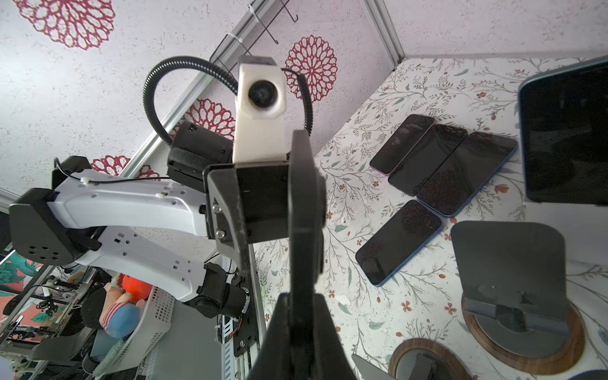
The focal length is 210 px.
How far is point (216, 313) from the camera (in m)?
0.458
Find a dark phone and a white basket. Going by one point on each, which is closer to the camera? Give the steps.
Dark phone: at (442, 139), depth ≈ 40.2 cm
White basket: at (155, 322), depth ≈ 68.6 cm
Compare the depths: 40.2 < 68.6
Closer to the camera: dark phone
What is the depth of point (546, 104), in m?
0.185
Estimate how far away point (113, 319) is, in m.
0.623
